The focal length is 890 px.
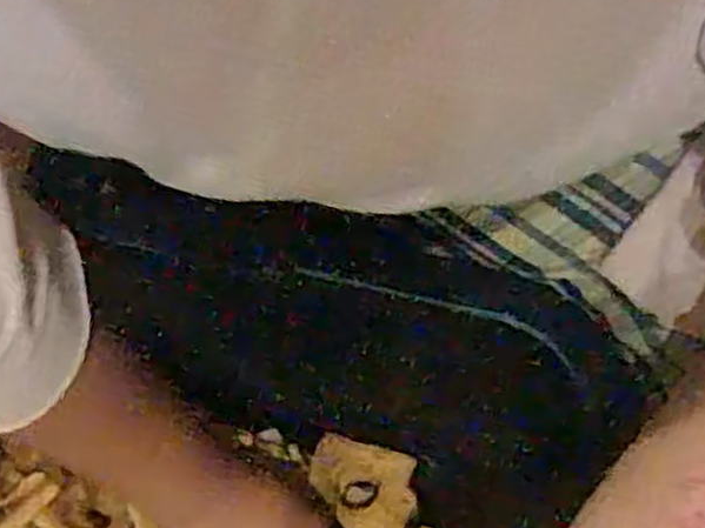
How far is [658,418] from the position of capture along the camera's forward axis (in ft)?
0.977

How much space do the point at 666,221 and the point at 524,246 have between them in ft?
0.197

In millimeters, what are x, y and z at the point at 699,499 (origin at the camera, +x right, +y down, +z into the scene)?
(94, 66, 261)

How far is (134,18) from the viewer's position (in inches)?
8.44

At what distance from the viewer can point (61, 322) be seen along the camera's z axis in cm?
34.9

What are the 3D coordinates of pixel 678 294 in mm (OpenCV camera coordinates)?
(118, 12, 349)

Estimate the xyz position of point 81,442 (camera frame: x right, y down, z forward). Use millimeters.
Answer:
(-164, 108, 516)

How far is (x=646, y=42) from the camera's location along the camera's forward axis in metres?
0.218

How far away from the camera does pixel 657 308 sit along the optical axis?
0.352 m

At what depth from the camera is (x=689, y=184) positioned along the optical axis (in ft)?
1.165

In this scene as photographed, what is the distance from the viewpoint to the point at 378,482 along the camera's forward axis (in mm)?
541

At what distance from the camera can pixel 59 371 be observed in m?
0.351

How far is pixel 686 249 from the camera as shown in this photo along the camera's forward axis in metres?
0.350
